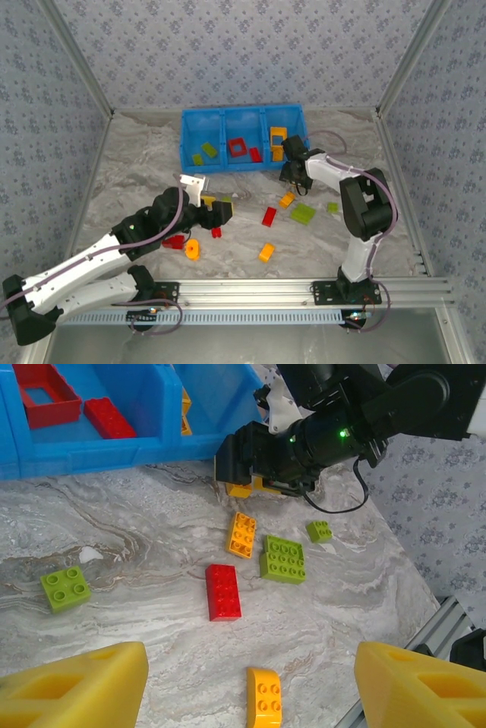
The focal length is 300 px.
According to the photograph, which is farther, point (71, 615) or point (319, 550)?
point (319, 550)

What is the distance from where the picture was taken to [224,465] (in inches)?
14.25

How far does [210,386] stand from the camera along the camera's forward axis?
0.476 m

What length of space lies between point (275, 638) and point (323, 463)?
21.4cm

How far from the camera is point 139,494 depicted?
36.7 cm

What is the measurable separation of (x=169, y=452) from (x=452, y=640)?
61.6 cm

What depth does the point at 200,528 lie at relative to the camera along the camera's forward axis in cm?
38.9

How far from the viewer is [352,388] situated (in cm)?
25.6

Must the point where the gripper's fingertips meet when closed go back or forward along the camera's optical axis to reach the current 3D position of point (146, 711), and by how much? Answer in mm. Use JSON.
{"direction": "forward", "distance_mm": 173}

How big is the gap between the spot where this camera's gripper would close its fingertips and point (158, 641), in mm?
233

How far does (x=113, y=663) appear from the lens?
74mm

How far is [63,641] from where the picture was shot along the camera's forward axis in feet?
0.846

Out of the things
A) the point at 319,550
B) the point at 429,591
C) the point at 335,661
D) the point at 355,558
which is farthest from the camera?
the point at 429,591

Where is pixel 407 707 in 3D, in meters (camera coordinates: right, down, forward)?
(0.035, 0.035, 0.064)

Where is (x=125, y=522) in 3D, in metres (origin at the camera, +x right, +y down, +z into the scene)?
(-0.138, -0.027, 0.339)

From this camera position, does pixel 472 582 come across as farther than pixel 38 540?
Yes

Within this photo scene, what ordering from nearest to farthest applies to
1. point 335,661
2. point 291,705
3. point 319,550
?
point 291,705
point 335,661
point 319,550

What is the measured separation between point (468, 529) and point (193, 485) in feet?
1.860

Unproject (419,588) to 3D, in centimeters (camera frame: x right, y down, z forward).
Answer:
(34.7, 8.5, 59.4)

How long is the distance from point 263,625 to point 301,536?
0.570 feet

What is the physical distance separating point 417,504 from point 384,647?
69.1 cm

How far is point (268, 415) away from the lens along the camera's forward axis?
14.83 inches

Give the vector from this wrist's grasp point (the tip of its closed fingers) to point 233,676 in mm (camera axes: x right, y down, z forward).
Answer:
(-16, 106, 228)

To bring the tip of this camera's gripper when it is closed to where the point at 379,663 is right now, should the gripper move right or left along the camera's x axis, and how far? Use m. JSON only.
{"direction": "right", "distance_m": 0.033}

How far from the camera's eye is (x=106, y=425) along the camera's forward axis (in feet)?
1.183

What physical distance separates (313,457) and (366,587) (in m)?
0.296

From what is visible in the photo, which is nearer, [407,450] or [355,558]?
[355,558]
